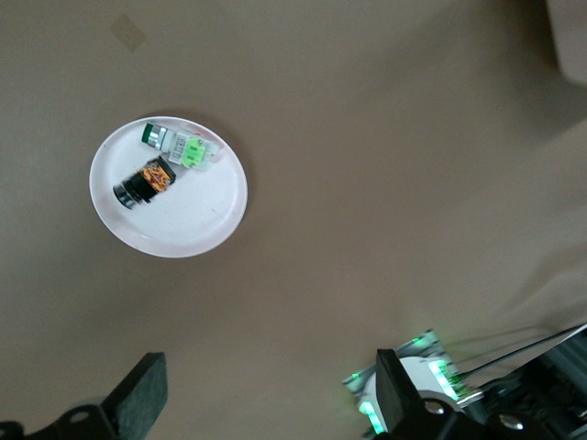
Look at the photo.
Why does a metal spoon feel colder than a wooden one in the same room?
Metal conducts heat away from your hand faster than wood does.

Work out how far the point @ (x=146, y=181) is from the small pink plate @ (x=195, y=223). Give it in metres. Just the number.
0.090

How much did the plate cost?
The photo can't show its price.

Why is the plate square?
It isn't square; it's round.

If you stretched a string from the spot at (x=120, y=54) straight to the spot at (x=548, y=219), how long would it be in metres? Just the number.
0.670

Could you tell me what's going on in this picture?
Two small containers lie on a round white plate on a plain brownish surface, with dark gripper parts and a device with green lights along the bottom edge.

